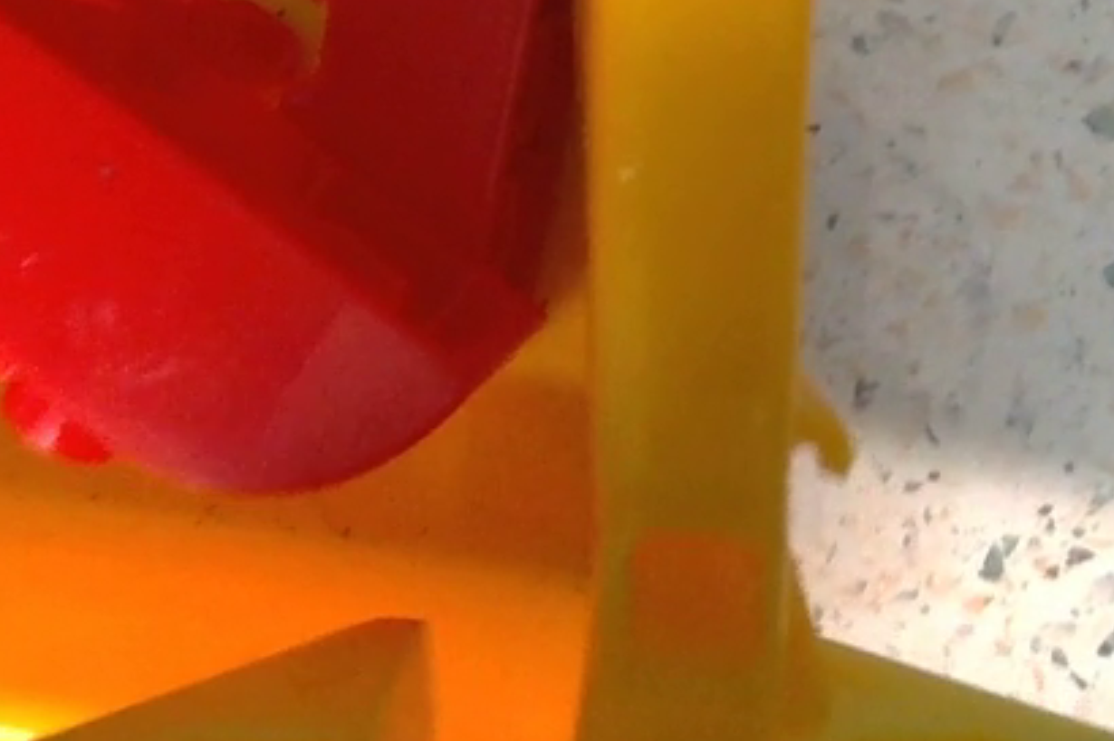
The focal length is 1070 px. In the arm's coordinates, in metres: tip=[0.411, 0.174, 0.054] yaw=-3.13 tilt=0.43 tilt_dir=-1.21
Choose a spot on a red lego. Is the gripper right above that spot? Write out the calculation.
Red lego: pixel (39, 118)
Going straight down, the gripper lands at: (615, 541)
Gap right in the image ≈ -0.037 m
Gap up in the image ≈ 0.047 m
Image right, in the arm's axes = (cos(yaw), sin(yaw)) = (cos(-3.13), sin(-3.13)) = (-1.000, -0.012)
Image up, in the arm's axes = (-sin(yaw), cos(yaw)) = (0.012, -1.000)
Move = gap right × image right + gap up × image up = -0.037 × (-1.000, -0.012) + 0.047 × (0.012, -1.000) = (0.038, -0.047) m
New position = tip + move = (0.411, 0.174) + (0.038, -0.047) = (0.449, 0.127) m
Length of the move = √(0.038² + (-0.047)²) = 0.060 m
Lined up (within 0.02 m)? 0.060 ≥ 0.02, so no
